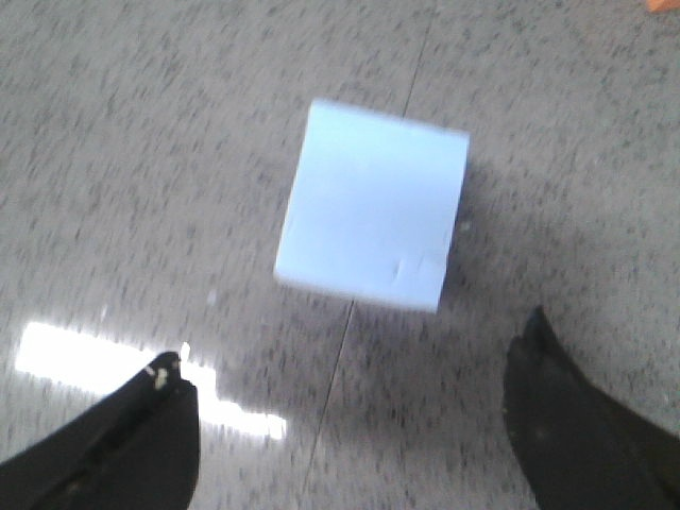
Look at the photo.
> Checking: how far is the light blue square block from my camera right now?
about 7.3 inches
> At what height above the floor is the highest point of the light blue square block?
about 2.3 inches
